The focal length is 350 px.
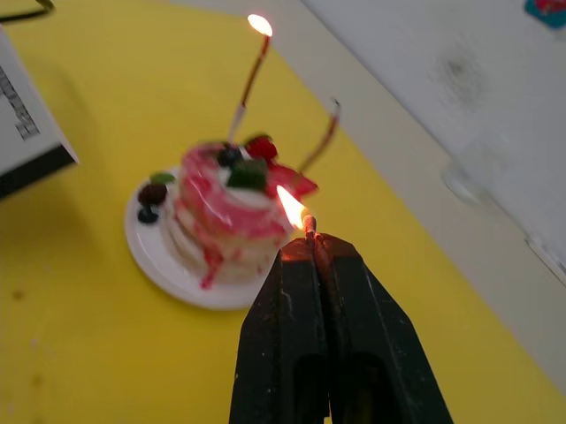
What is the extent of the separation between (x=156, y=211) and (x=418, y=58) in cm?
62.0

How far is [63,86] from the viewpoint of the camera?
0.288 metres

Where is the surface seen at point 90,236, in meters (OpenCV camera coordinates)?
(-0.124, 0.018, 0.219)

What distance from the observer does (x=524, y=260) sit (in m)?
0.529

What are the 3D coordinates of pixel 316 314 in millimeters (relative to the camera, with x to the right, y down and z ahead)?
(6, 20, 64)

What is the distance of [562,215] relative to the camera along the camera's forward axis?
54.3 cm

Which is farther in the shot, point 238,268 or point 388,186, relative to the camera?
point 388,186

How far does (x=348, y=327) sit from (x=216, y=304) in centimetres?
17.1

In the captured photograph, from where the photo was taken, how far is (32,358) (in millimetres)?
168

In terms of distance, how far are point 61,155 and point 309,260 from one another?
5.49 inches

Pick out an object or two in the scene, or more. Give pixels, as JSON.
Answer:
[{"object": "burning match", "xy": [310, 225]}]

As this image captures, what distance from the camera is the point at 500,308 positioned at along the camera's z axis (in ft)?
1.356

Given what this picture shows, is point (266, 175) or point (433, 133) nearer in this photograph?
point (266, 175)

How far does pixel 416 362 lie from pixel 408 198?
43.4cm

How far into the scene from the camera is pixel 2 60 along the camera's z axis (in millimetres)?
151

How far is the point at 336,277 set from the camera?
72mm

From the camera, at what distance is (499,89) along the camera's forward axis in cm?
57.1

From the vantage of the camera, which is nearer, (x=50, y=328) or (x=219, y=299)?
(x=50, y=328)
